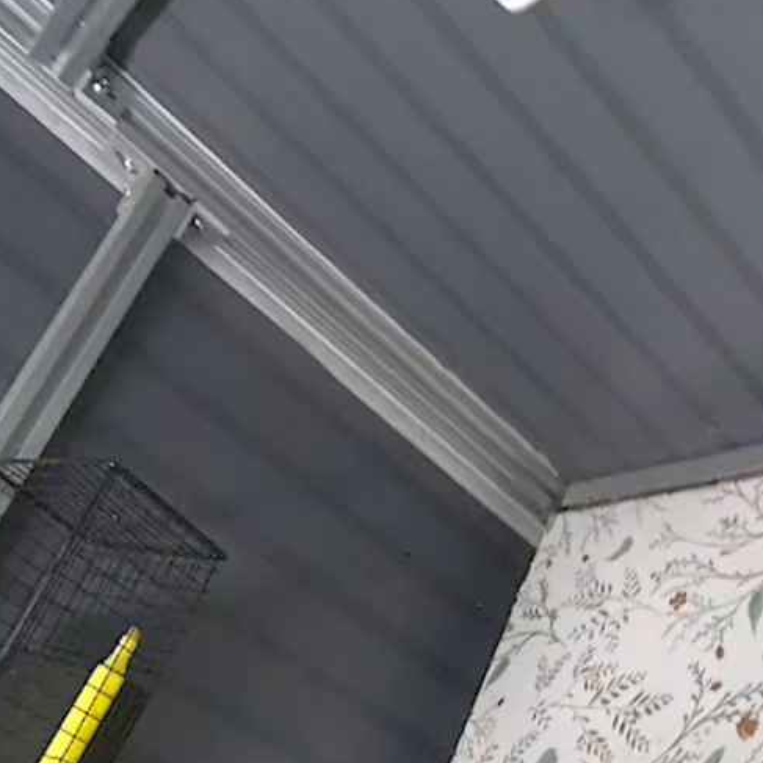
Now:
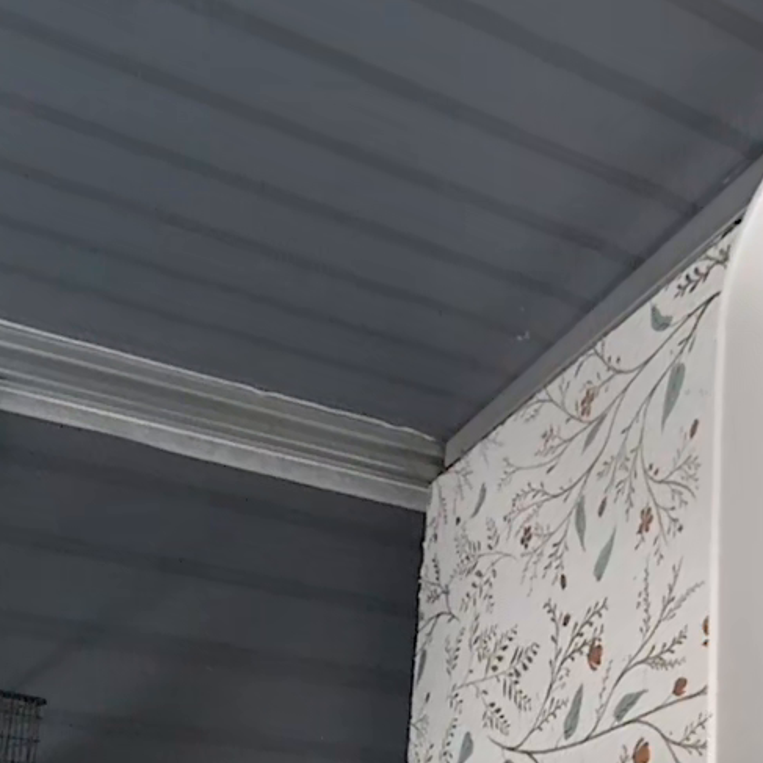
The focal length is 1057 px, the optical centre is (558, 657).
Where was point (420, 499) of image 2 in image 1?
[531, 523]
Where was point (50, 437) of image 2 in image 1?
[245, 318]
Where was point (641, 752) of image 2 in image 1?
out of view
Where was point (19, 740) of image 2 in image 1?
[125, 581]
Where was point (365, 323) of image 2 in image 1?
[591, 355]
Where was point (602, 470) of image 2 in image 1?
out of view
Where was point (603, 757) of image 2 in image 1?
out of view
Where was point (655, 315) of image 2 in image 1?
out of view
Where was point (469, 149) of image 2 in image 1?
out of view
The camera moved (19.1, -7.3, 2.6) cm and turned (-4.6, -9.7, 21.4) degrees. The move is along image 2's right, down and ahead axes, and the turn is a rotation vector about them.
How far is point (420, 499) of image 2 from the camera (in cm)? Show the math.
Match in image 1: (531, 523)
Lens distortion: small, but non-square pixels can throw off triangulation
Depth ≈ 89.7 cm
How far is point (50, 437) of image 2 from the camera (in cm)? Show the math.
Match in image 1: (245, 318)
Lens distortion: small, but non-square pixels can throw off triangulation
Depth ≈ 77.3 cm
